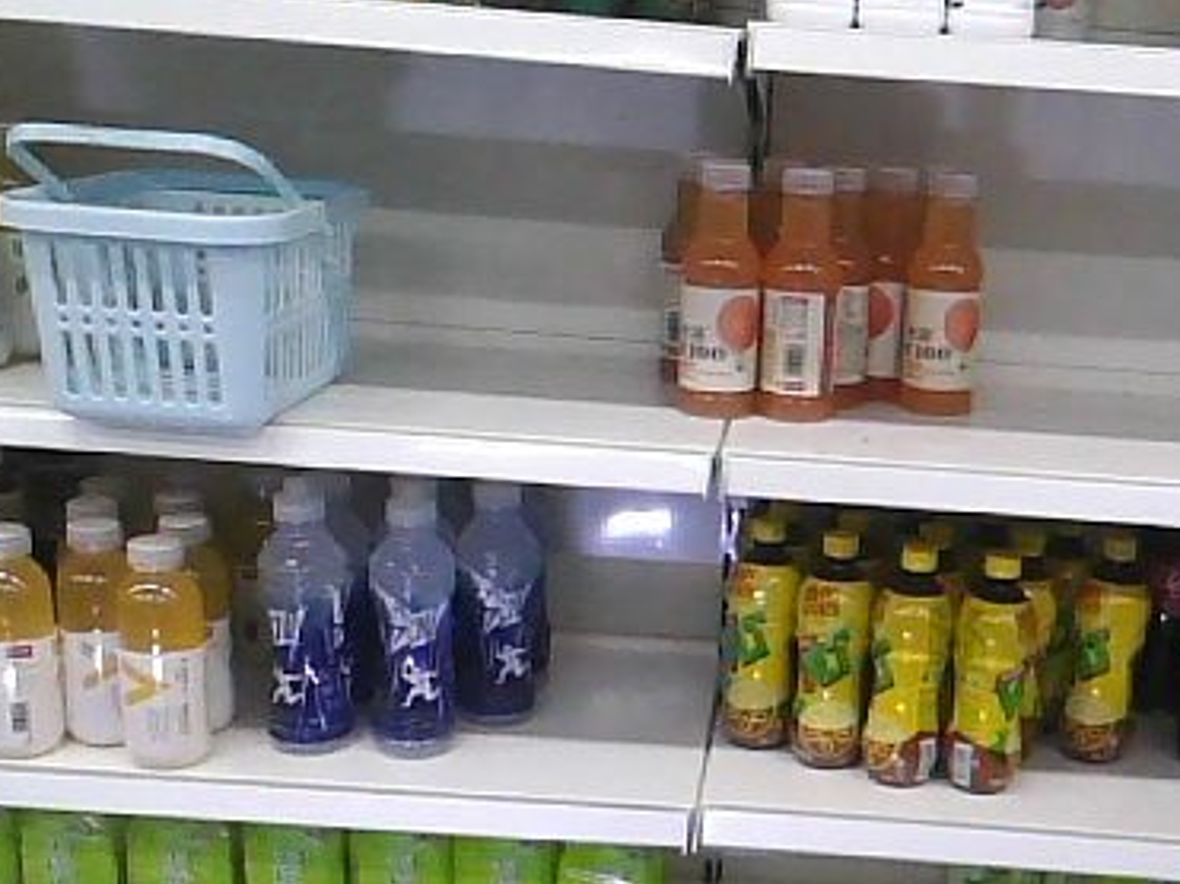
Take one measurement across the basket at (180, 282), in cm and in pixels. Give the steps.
Actual span ≈ 25.7 cm
Opposite edges: (25, 272), (355, 294)
Span in pixels = √((355 − 25)² + (294 − 272)²) = 331 px
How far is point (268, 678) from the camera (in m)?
1.218
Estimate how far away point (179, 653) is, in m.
1.244
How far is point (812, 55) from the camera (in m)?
1.057
